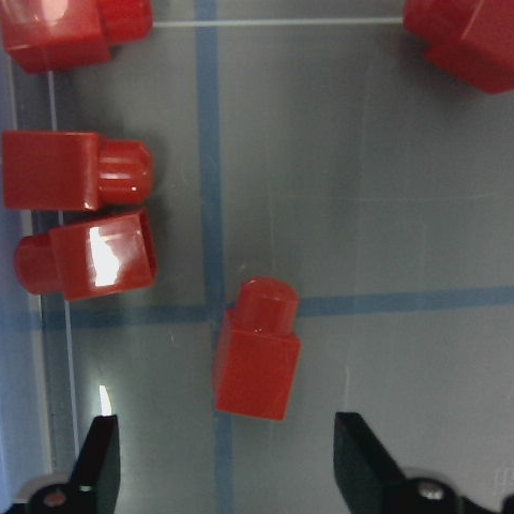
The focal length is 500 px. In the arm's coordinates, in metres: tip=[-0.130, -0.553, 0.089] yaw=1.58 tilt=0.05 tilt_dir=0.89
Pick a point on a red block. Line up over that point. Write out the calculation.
Red block: pixel (257, 348)
Going straight down, the gripper lands at: (211, 369)
Offset right in the image ≈ 0.019 m
Offset up in the image ≈ 0.013 m
Image right, in the arm's axes = (cos(yaw), sin(yaw)) = (cos(1.58), sin(1.58)) = (-0.009, 1.000)
Image up, in the arm's axes = (-sin(yaw), cos(yaw)) = (-1.000, -0.009)
Move = offset right × image right + offset up × image up = 0.019 × (-0.009, 1.000) + 0.013 × (-1.000, -0.009) = (-0.013, 0.019) m
Target = tip + move = (-0.130, -0.553) + (-0.013, 0.019) = (-0.143, -0.534) m
Distance to move = √((-0.013)² + 0.019²) = 0.023 m
Already lined up (within 0.02 m)? 0.023 ≥ 0.02, so no
